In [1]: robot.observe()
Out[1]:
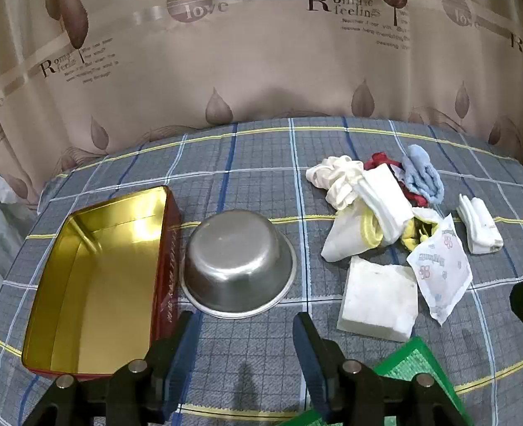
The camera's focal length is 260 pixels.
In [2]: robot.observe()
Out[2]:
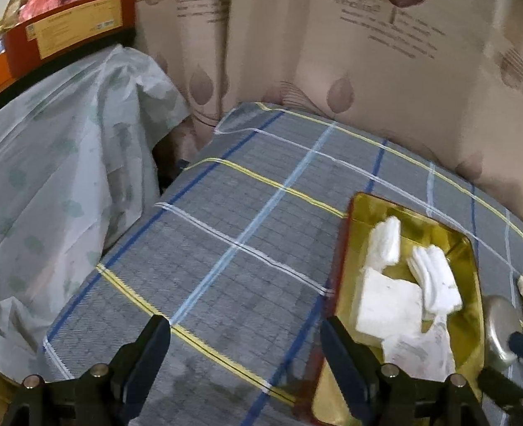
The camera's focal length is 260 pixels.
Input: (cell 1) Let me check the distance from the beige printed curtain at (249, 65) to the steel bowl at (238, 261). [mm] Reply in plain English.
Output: About 353 millimeters apart.
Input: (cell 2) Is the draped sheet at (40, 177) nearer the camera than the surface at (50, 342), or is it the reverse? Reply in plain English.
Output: The surface at (50, 342) is closer to the camera.
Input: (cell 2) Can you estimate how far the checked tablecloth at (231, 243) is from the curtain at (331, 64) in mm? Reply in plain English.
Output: It's about 387 millimeters.
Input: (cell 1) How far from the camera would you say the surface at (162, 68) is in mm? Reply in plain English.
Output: About 383 millimeters from the camera.
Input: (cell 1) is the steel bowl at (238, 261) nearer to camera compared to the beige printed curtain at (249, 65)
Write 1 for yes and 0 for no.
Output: 1
